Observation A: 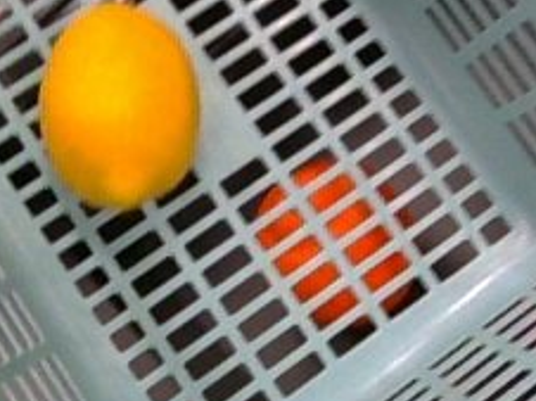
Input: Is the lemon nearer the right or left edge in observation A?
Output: Left.
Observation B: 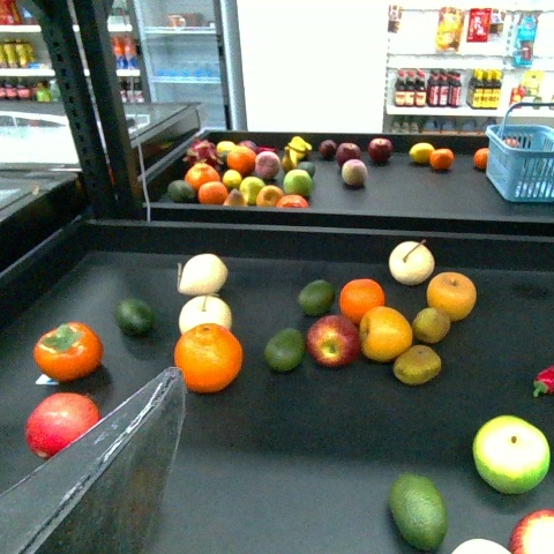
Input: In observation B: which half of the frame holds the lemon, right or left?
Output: Right.
